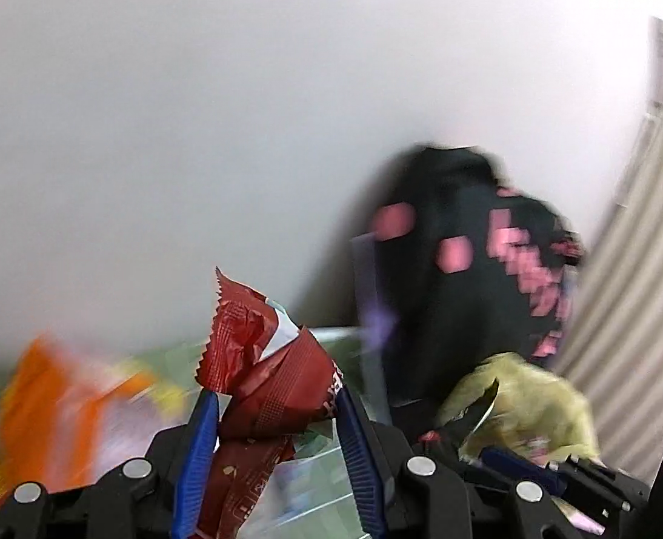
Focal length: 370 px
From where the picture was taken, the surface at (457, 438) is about 19.8 cm away.
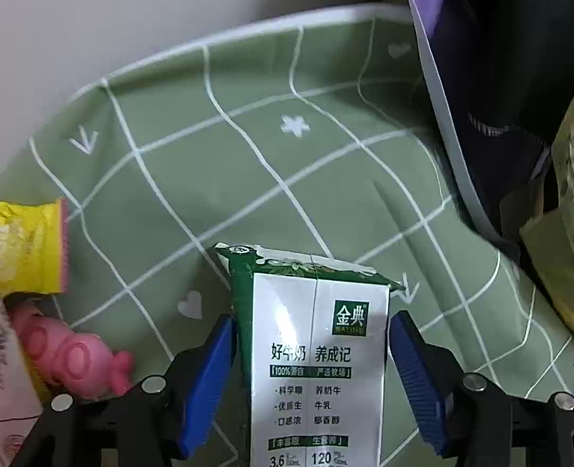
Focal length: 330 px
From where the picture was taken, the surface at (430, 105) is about 19.9 cm away.
